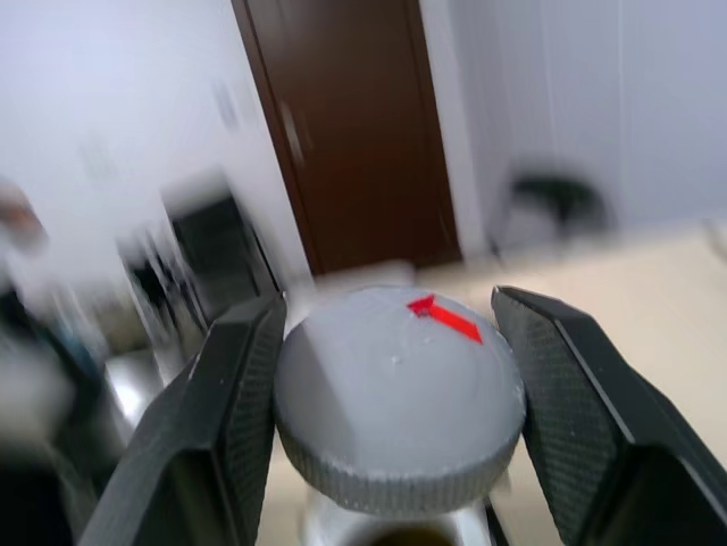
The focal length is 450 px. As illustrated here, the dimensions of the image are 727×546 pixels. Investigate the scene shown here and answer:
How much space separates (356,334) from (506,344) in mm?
30

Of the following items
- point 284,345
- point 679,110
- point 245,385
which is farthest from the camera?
point 679,110

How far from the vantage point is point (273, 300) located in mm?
92

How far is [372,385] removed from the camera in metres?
0.077

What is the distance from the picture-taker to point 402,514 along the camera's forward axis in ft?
0.233

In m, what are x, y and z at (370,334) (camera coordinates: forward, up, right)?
(0.087, -0.013, 0.003)

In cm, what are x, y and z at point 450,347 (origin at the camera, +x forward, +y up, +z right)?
(8.3, -1.5, 1.7)

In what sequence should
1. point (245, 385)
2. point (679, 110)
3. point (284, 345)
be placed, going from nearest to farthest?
1. point (245, 385)
2. point (284, 345)
3. point (679, 110)

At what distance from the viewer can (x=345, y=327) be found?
9.0cm

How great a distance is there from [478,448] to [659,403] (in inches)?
1.04

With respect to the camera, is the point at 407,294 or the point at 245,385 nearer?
the point at 245,385

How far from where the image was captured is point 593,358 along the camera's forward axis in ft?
0.220

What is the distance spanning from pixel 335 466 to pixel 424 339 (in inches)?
1.08

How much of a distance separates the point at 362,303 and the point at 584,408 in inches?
1.83

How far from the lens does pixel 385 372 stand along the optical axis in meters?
0.079

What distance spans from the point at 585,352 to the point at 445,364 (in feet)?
0.075

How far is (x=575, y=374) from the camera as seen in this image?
6.7 centimetres

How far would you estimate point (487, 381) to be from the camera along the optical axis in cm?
7.9

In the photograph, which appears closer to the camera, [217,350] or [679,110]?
[217,350]

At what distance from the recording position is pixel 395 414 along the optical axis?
0.073 meters

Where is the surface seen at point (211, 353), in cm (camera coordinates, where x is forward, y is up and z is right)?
(7.1, -1.3, -2.3)

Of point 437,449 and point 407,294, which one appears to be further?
point 407,294

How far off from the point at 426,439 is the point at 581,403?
0.024 meters
